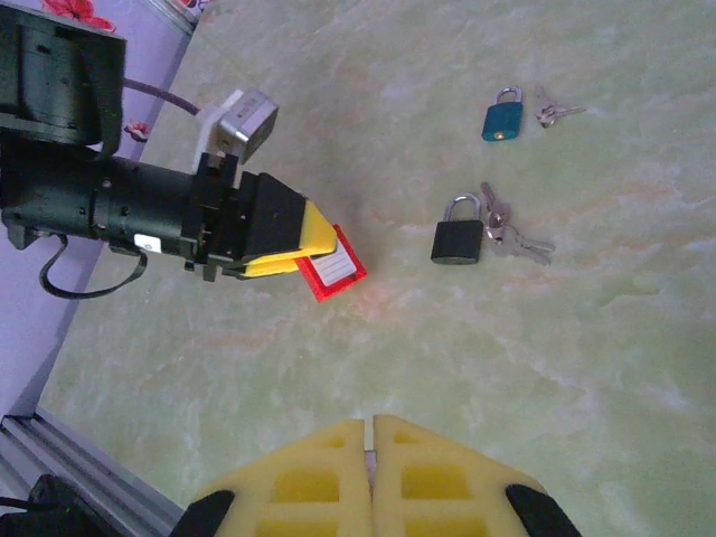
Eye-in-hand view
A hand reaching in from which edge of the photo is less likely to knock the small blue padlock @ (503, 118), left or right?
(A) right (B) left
B
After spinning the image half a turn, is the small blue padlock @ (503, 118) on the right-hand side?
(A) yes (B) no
B
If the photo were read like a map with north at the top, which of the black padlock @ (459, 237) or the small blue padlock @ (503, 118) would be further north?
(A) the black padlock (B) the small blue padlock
B
